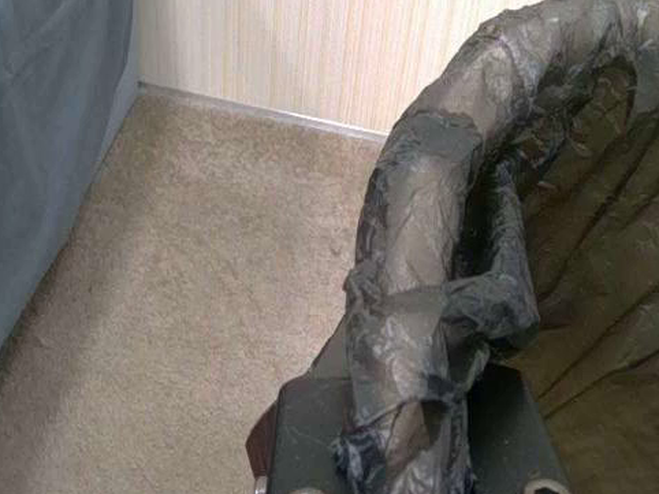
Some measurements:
### How much further from the lens than point (x=445, y=197) is point (x=145, y=450)?
About 0.457 m

### What is the depth value of point (x=211, y=433)?
About 0.603 m

### Any idea how far point (x=320, y=0) is from point (x=445, y=197)?
About 0.764 m

